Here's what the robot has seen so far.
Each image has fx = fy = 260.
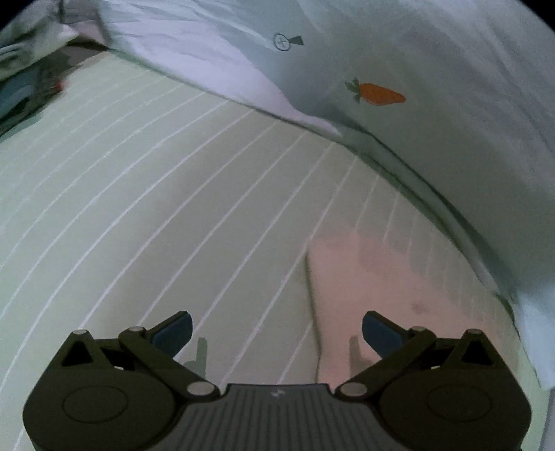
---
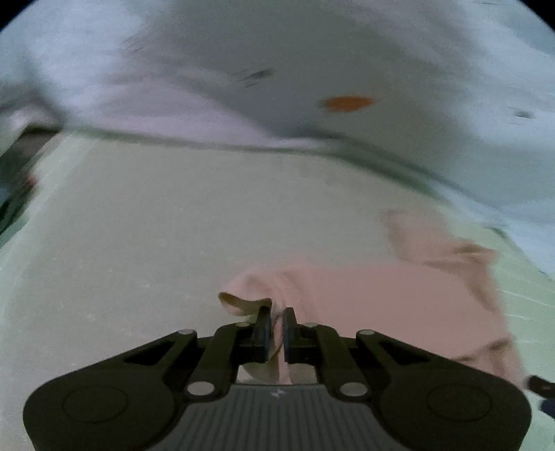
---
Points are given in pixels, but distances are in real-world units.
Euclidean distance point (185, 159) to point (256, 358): 33.2cm.
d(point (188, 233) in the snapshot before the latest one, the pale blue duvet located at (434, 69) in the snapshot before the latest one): 29.1cm.
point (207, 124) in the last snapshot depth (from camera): 35.1cm.
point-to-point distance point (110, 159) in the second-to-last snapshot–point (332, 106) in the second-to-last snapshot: 26.8cm.
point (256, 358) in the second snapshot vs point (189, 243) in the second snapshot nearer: Point (256, 358) in the second snapshot.
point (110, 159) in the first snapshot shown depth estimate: 20.9cm.
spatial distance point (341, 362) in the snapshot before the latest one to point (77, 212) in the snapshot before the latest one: 26.6cm.
